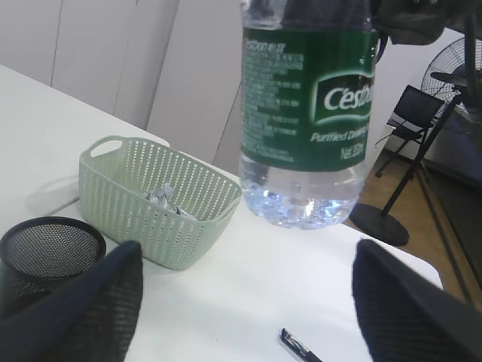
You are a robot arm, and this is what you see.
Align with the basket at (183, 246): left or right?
left

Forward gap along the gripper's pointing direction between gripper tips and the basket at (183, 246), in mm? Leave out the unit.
311

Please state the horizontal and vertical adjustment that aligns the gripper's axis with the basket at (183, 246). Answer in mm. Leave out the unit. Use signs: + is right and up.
(-81, -193)

